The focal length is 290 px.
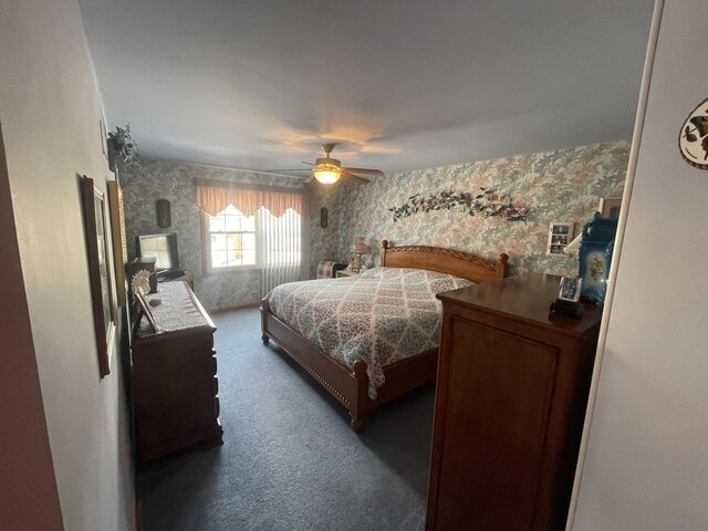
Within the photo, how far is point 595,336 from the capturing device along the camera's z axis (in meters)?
0.89

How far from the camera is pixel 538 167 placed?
9.94ft

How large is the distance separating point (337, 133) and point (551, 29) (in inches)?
63.1

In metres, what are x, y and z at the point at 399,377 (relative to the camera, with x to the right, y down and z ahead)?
(0.37, 0.91, 2.38)

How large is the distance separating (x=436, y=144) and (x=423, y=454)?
2.57m

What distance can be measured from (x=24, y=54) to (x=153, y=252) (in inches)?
142

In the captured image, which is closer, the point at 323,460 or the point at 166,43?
the point at 166,43

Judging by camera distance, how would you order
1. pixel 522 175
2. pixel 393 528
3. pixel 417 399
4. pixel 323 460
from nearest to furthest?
pixel 393 528 → pixel 323 460 → pixel 417 399 → pixel 522 175

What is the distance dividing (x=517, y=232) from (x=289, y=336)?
270cm

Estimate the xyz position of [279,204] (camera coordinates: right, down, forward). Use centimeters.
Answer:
(-122, -101, 482)

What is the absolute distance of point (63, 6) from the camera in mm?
815

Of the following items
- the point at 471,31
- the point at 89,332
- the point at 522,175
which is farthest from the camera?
the point at 522,175

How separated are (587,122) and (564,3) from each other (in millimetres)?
1472

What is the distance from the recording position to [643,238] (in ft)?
2.21

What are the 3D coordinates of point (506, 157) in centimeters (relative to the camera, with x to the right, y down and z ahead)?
(169, -120, 327)

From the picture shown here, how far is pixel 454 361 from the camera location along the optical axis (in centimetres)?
114

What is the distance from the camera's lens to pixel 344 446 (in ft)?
6.71

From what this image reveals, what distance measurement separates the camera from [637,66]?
53.7 inches

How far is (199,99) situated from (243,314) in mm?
3358

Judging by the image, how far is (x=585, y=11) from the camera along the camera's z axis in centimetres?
105

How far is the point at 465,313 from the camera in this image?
108cm

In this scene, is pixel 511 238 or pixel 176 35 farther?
pixel 511 238

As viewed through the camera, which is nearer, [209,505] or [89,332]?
[89,332]
